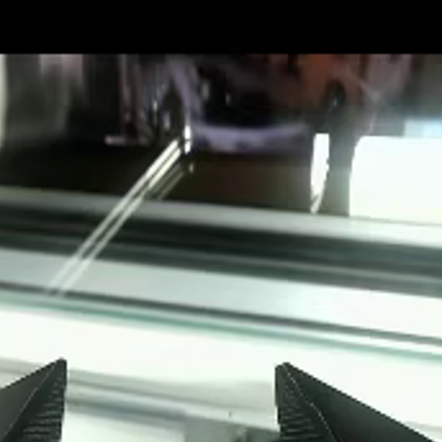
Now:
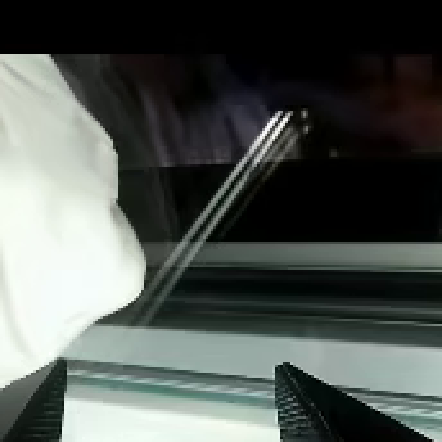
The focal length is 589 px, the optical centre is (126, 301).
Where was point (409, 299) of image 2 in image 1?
[264, 258]
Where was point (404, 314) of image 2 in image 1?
[261, 267]
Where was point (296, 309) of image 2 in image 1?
[199, 260]
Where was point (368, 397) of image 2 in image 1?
[236, 317]
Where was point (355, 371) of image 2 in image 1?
[231, 300]
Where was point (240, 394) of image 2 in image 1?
[156, 316]
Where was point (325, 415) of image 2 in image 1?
on the gripper
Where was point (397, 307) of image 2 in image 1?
[257, 262]
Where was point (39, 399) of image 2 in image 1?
on the gripper
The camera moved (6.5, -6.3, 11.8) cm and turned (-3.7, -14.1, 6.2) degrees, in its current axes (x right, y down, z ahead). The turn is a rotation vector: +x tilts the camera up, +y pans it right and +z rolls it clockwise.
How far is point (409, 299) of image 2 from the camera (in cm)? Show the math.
In image 1: (264, 258)
Lens distortion: small
With the camera's turn undone = (264, 258) rotated by (3.7, 14.1, -6.2) degrees = (423, 189)
Disparity in y = 189 - 299 = -110 px
Pixels from centre = 189 - 301 = -112 px
Depth = (focal length * move down - pixels from centre * move ahead) / disparity = (589 * (-6.3) - (-112) * 11.8) / (-110) = (-3710.7 - (-1321.6)) / (-110) = -2389.1 / (-110) = 21.7 cm
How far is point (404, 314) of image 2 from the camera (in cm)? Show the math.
In image 1: (261, 267)
Lens distortion: small
With the camera's turn undone = (261, 267) rotated by (3.7, 14.1, -6.2) degrees = (420, 199)
Disparity in y = 199 - 314 = -115 px
Pixels from centre = 199 - 301 = -102 px
Depth = (focal length * move down - pixels from centre * move ahead) / disparity = (589 * (-6.3) - (-102) * 11.8) / (-115) = (-3710.7 - (-1203.6)) / (-115) = -2507.1 / (-115) = 21.8 cm
